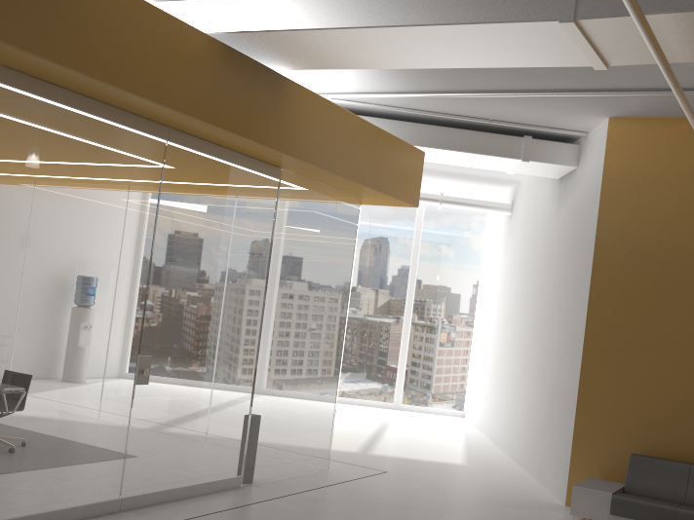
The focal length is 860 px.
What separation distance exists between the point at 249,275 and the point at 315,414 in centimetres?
215

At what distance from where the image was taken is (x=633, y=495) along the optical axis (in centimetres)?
862

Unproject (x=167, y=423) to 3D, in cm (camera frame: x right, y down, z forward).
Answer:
(-160, 146, 776)

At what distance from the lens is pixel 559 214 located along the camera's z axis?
11.8 m

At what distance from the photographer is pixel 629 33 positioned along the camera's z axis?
19.2 feet

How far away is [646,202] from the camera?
9614 mm

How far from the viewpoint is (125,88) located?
634 cm

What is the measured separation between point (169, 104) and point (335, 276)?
12.5 feet

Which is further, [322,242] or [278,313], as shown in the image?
[322,242]

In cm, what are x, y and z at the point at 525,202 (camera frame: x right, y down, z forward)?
(295, -96, 1417)

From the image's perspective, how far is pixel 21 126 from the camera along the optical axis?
6.22 meters

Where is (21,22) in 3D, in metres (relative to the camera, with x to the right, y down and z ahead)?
(-2.03, -1.48, 5.56)

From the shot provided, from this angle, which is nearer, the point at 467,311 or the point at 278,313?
the point at 278,313

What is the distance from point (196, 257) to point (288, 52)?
2012 millimetres

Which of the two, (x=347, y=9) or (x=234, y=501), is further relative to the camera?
(x=234, y=501)

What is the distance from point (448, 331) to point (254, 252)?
9.74 metres

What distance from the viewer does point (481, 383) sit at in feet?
53.0

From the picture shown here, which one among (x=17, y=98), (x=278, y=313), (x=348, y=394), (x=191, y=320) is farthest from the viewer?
(x=348, y=394)

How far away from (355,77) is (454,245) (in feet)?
28.5

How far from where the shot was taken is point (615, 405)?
9527 mm

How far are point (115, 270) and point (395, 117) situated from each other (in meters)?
5.32

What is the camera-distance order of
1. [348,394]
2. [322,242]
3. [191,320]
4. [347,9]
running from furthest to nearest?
[348,394]
[322,242]
[191,320]
[347,9]

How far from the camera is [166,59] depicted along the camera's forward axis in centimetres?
669
